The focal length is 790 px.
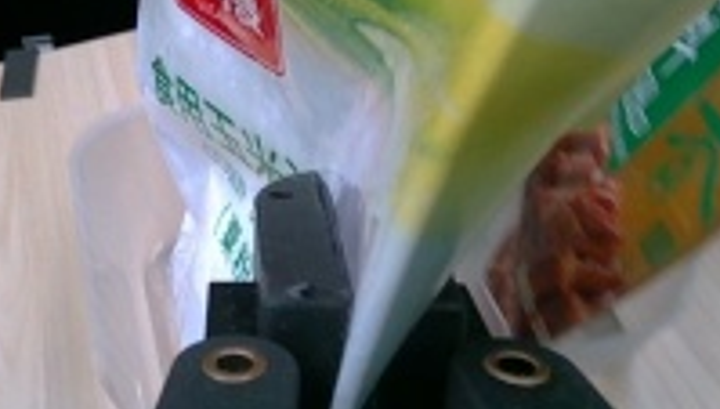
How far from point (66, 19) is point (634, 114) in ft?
2.920

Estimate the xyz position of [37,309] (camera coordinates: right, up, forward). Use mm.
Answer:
(-160, -53, 375)

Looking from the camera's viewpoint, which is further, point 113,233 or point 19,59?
point 19,59

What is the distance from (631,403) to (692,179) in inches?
5.35

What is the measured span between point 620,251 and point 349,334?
0.738ft

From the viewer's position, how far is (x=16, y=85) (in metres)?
0.469

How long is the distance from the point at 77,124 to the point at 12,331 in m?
0.137

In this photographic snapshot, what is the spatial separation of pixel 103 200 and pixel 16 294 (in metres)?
0.084

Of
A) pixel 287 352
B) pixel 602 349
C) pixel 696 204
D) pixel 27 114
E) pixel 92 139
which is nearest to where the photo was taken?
pixel 287 352

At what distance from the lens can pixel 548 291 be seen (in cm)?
30.8

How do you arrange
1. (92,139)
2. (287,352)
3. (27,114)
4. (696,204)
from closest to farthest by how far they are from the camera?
(287,352) < (696,204) < (92,139) < (27,114)

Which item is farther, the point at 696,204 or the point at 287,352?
the point at 696,204

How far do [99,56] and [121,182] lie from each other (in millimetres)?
173

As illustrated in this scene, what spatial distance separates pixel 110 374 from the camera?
356 millimetres

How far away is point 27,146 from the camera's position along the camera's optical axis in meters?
0.440

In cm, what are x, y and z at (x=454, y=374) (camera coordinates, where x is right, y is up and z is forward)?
(0.8, -1.5, 7.4)

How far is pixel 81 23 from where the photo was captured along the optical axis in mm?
1023

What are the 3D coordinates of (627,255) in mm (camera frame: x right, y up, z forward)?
(89, -17, 282)

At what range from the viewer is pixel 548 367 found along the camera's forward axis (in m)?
0.075

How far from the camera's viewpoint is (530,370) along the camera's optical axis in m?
0.076

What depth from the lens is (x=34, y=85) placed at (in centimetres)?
47.1

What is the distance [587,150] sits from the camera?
0.314 meters

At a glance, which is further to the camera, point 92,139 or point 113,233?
point 113,233
